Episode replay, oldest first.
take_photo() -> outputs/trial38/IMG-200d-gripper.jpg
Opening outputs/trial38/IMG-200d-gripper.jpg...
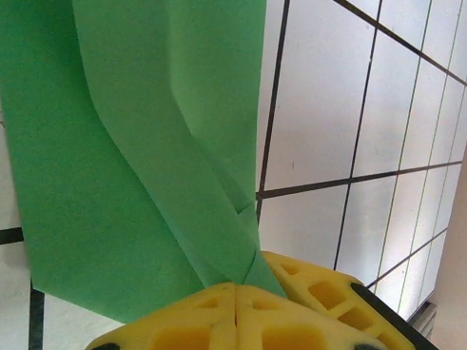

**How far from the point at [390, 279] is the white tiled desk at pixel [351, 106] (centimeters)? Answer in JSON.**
{"value_cm": 22.9}

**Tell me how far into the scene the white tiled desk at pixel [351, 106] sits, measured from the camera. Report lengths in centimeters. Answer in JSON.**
{"value_cm": 23.1}

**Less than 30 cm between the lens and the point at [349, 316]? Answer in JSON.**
{"value": true}

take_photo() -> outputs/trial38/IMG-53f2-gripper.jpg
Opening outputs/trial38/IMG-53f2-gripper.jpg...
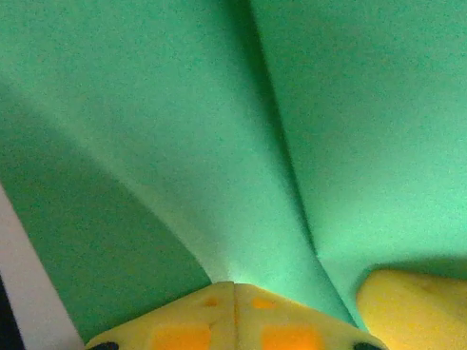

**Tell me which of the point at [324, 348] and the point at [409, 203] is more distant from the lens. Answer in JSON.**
{"value": "point at [409, 203]"}

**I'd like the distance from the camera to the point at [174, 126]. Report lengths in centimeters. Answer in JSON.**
{"value_cm": 7.2}

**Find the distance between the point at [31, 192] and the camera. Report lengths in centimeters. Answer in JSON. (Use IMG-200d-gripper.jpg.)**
{"value_cm": 9.5}

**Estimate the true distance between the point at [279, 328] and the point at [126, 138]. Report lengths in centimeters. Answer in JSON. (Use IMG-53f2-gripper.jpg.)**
{"value_cm": 4.5}

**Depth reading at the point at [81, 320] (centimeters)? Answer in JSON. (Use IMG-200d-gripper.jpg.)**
{"value_cm": 11.7}

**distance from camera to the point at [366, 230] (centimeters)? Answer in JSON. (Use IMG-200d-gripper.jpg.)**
{"value_cm": 29.8}

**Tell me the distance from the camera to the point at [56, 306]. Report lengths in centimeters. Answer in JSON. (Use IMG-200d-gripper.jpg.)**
{"value_cm": 10.9}

